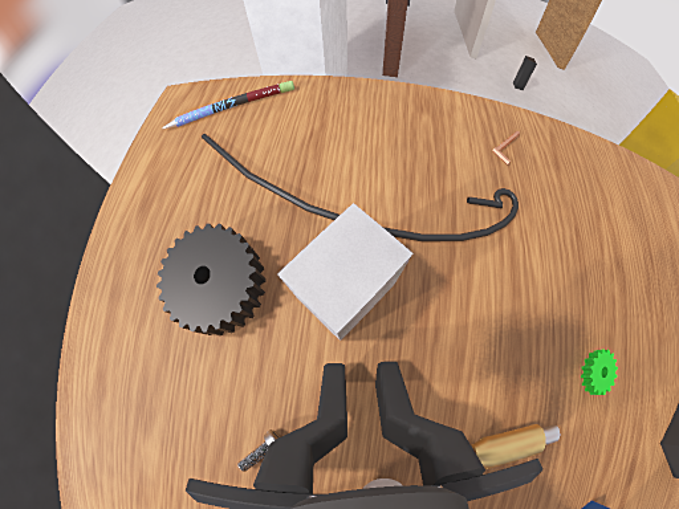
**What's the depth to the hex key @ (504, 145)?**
Roughly 0.175 metres from the viewpoint.

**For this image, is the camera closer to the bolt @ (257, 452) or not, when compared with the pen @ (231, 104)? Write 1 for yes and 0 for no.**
1

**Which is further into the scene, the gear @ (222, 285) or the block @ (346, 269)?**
The gear is the farther one.

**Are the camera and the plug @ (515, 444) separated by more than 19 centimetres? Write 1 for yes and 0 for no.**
0

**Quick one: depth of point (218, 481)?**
It's about 0.115 metres away.

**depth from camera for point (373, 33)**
Depth: 1.723 metres.

